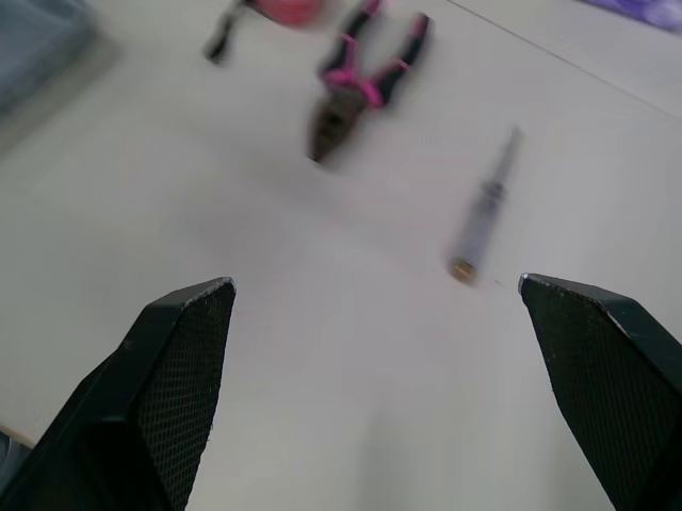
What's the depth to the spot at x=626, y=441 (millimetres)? 65 mm
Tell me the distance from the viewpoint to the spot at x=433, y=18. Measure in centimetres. 31.4 cm
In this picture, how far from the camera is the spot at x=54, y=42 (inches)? 8.7 in
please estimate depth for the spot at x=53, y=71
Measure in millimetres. 222 mm
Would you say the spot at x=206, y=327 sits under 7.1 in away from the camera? yes
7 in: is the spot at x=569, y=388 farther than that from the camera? no
